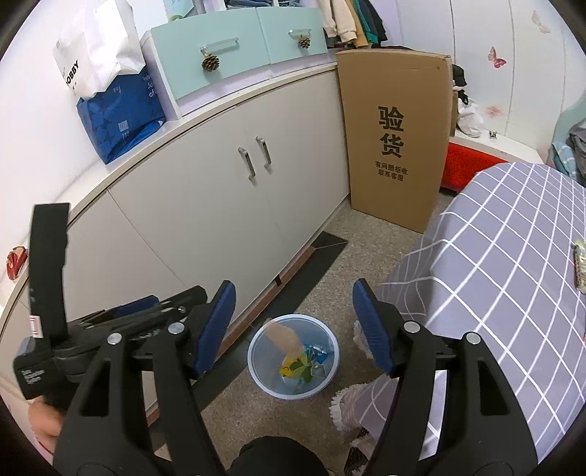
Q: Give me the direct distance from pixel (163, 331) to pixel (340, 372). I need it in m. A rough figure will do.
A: Somewhere around 0.81 m.
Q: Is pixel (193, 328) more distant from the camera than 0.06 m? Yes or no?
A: yes
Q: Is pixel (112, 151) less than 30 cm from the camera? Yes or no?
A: no
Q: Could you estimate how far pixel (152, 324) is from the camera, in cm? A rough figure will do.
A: Looks like 10 cm.
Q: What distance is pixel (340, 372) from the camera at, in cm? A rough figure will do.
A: Pixel (340, 372) sits about 68 cm away.
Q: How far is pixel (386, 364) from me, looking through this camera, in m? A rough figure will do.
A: Somewhere near 0.06 m.
